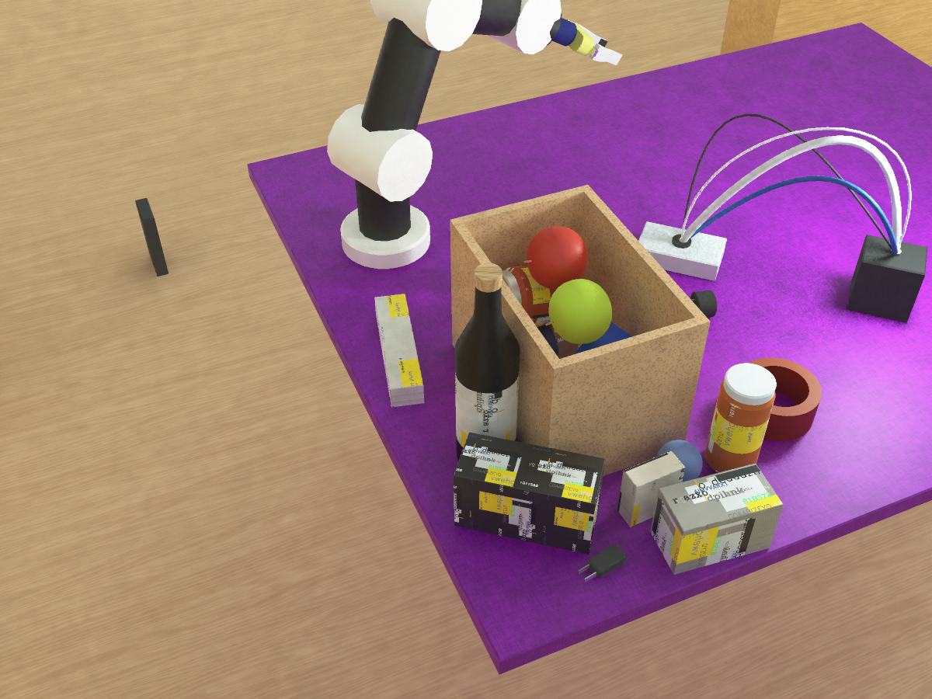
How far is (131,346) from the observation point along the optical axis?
2.84 m

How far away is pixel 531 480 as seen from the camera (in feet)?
3.88

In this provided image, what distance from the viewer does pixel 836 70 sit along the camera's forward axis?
2064 millimetres

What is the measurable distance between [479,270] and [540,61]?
3059 mm

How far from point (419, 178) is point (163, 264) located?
1699 mm

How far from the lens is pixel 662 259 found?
1.59 meters

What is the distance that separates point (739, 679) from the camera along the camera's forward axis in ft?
6.93

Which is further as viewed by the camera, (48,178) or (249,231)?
(48,178)

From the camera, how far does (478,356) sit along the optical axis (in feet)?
3.87

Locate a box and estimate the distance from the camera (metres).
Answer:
(527, 492), 1.174 metres

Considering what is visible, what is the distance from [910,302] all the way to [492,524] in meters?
0.72

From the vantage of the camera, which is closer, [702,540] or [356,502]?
[702,540]

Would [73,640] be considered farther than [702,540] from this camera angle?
Yes

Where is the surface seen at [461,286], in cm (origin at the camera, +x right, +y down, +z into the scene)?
(-0.6, -8.3, 136.9)

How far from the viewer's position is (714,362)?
145.9cm

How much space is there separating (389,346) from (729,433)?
18.59 inches

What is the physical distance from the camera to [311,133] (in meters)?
3.63

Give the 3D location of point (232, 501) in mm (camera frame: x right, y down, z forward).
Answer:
(-551, 359, 2451)
